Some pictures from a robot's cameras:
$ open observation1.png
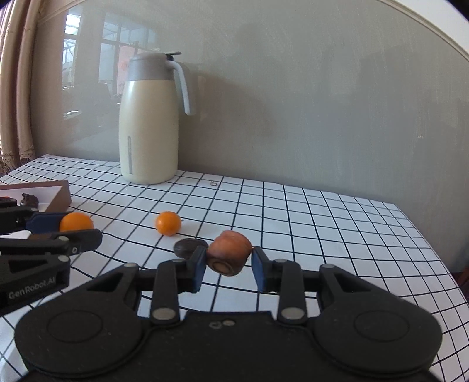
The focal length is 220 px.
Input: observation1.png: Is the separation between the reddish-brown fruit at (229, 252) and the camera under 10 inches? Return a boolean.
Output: true
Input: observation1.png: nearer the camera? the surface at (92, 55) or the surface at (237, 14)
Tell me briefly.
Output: Going with the surface at (237, 14).
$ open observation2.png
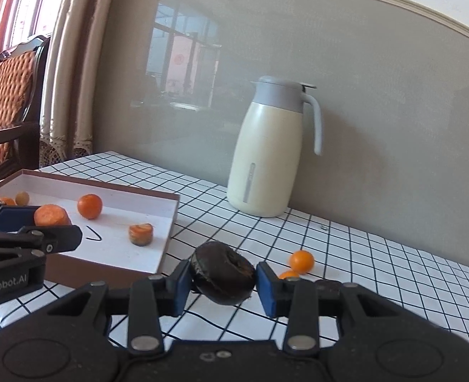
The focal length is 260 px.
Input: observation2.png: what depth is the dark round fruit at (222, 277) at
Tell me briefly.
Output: Looks like 4.9 inches.
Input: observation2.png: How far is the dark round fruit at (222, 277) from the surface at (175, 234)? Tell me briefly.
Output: Roughly 12.0 inches in a straight line.
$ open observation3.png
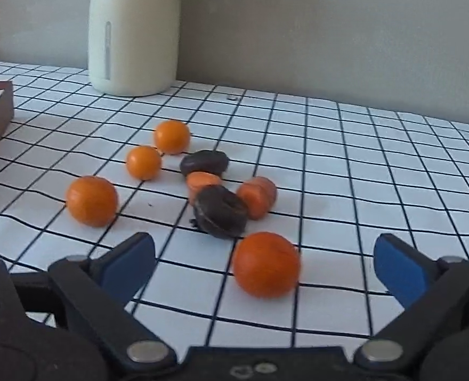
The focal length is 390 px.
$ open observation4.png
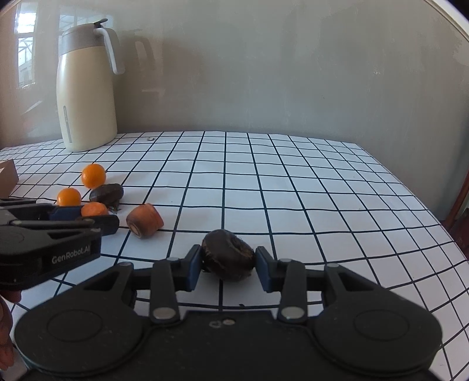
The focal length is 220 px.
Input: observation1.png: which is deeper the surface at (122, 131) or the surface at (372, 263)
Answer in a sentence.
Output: That's the surface at (122, 131).
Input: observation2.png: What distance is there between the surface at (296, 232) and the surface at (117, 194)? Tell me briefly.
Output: About 13.4 inches, straight-line.
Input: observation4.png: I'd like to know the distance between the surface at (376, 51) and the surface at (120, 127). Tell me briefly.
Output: Around 27.0 inches, point to point.
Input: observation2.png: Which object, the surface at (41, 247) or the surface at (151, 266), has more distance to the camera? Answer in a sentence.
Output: The surface at (151, 266) is further away.
